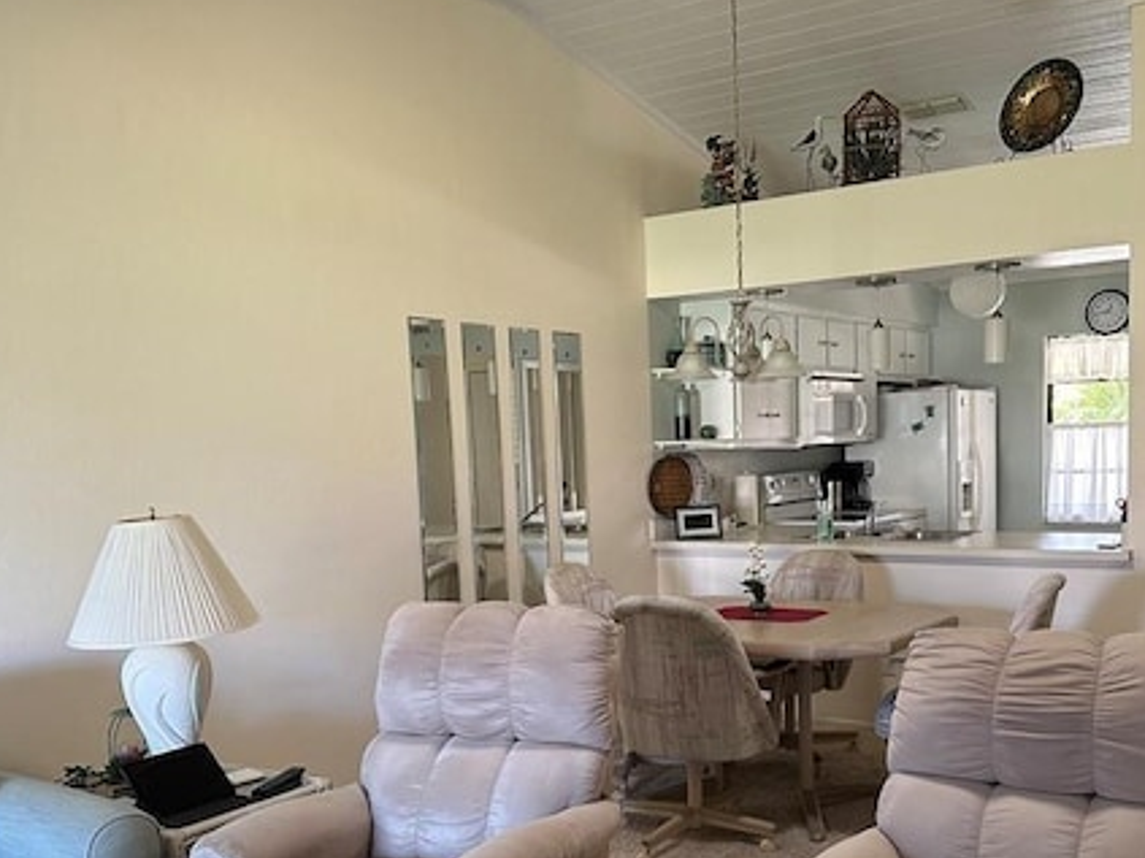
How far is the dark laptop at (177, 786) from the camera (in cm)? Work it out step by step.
Edges: (134, 803), (224, 769)
Physical span: about 24.7 cm
Apparent span = sqrt((224 - 134)^2 + (803 - 769)^2) = 96 px
Focal length: about 1150 px
Depth = focal length * physical span / apparent span = 1150 * 24.7 / 96 = 295.9 cm
